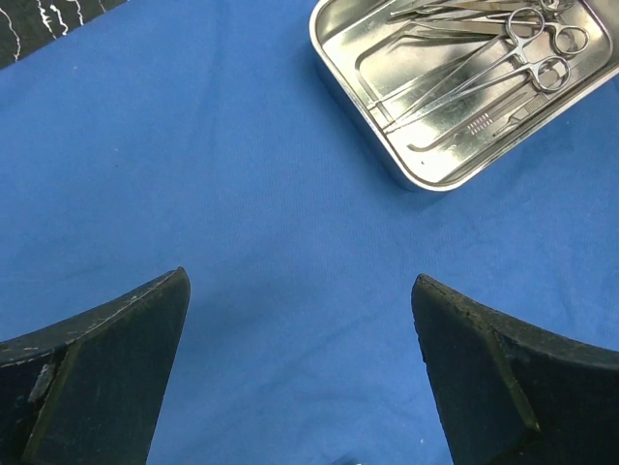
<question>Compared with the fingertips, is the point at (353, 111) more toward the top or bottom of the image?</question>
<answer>top</answer>
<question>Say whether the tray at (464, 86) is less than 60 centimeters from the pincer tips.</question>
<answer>yes</answer>
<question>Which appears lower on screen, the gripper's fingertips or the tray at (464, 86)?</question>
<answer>the gripper's fingertips</answer>
